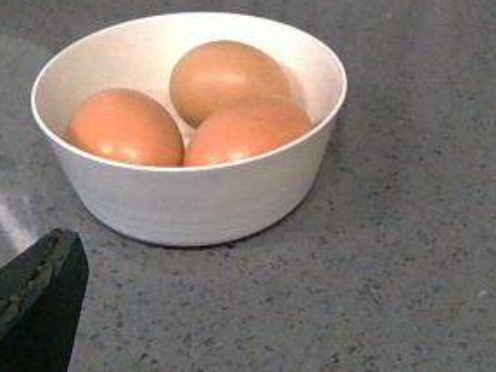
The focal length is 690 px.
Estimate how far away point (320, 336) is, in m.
0.22
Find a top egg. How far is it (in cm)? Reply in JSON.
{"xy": [223, 71], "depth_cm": 28.2}
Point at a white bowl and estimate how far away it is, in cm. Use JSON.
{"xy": [159, 205], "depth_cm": 22.8}
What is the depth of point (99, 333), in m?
0.22
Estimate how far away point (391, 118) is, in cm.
33.1
